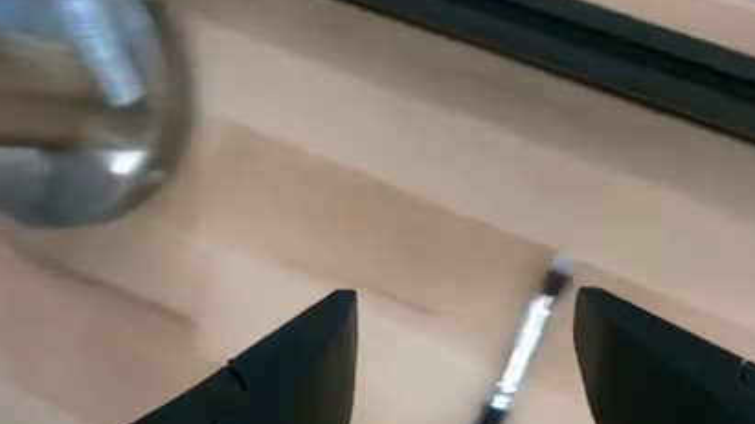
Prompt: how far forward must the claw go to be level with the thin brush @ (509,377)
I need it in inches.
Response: 2.9 in

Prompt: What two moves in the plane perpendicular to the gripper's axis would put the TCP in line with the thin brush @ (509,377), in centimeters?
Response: 1.9 cm right and 6.5 cm down

